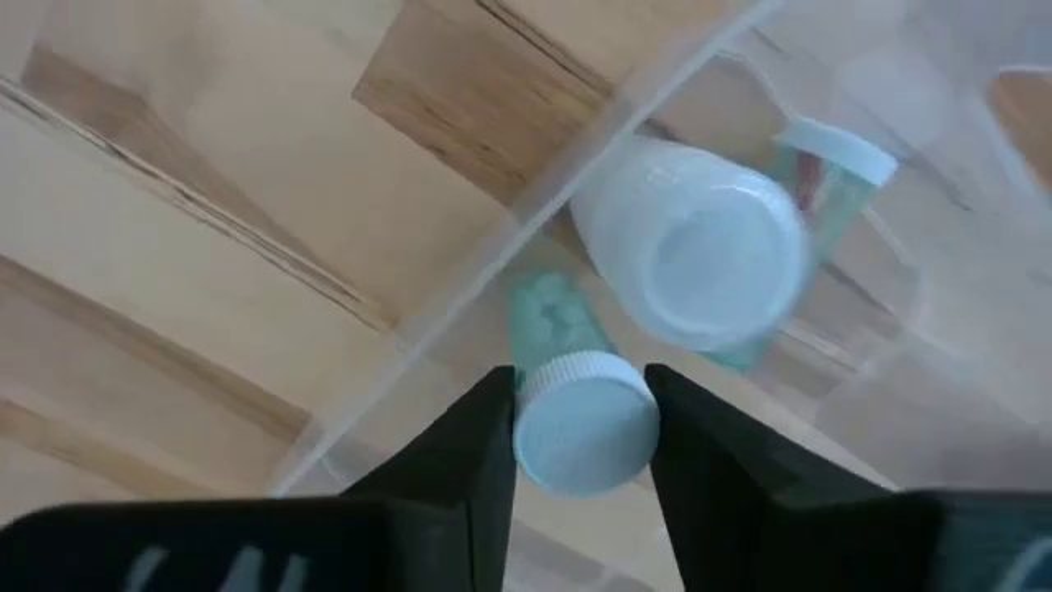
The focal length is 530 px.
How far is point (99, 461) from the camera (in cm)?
16.3
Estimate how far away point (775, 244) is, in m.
0.084
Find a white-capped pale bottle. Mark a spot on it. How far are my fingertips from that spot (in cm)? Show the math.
Where the fingertips would meet: at (590, 386), depth: about 10.9 cm
White-capped pale bottle: at (579, 423), depth: about 9.0 cm
Ahead = object depth - fingertip depth = 9.0 - 10.9 = -1.9 cm
Right of the fingertips: about -0.4 cm
Down from the fingertips: about 0.3 cm
Total distance = sqrt(ahead^2 + right^2 + down^2) = sqrt((-1.9)^2 + (-0.4)^2 + 0.3^2) = 2.0 cm
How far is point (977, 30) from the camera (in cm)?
13.7
